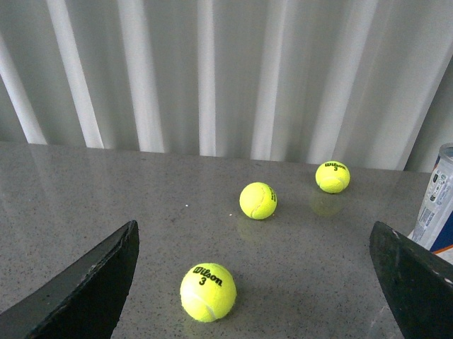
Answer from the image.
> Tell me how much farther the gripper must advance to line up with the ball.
13.3cm
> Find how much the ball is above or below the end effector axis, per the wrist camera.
21.0cm down
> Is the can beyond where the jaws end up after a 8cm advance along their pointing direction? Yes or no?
yes
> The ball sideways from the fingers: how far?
3.1cm to the left
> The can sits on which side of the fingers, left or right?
right
